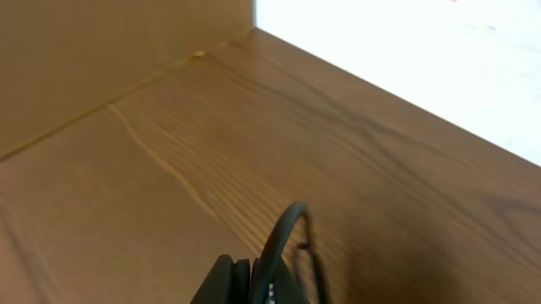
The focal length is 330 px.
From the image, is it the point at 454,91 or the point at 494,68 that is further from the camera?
the point at 454,91

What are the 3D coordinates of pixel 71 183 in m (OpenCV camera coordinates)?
(-0.267, 0.043, 0.423)

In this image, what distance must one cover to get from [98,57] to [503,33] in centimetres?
53.9

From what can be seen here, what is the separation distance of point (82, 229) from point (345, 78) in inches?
18.15

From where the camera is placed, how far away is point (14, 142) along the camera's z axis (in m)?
0.46

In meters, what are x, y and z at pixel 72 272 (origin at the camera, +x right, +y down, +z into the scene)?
(-0.219, 0.132, 0.345)

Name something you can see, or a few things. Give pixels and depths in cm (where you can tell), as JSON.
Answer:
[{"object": "cardboard wall", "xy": [46, 57], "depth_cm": 42.9}, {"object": "black cable", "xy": [279, 232]}]

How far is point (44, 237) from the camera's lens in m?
0.37

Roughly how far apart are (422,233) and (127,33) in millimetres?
496

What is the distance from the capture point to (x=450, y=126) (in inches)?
19.67

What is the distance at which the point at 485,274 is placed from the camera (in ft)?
1.16

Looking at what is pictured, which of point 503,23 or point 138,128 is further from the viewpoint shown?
point 138,128

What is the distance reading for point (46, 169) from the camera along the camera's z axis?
1.436 feet

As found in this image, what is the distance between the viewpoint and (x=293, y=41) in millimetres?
640

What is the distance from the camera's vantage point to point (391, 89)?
1.798ft

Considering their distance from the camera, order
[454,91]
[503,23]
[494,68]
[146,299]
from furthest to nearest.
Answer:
[454,91]
[494,68]
[503,23]
[146,299]

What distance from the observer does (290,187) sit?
0.42m

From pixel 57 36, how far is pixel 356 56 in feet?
1.48
